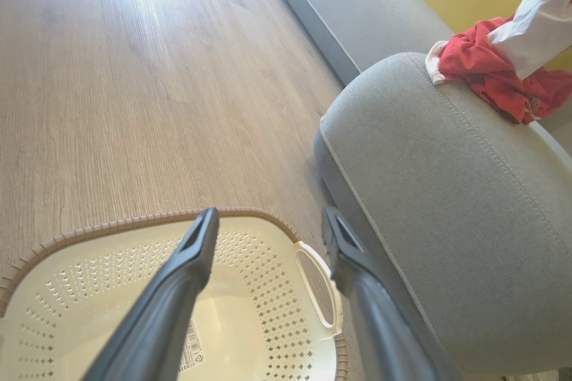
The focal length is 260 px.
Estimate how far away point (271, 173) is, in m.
0.607
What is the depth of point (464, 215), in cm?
37.9
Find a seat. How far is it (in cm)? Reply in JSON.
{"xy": [471, 211], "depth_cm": 37.3}
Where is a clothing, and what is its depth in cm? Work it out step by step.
Location: (497, 79)
Edges: (462, 32), (551, 113)
Span in the image = √((551 - 462)² + (113 - 32)²) = 120 px
Physical span ≈ 20.0 cm
Distance = focal length · physical span / span in the image = 260 · 20.0 / 120 = 43.3 cm
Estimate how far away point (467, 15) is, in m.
1.149
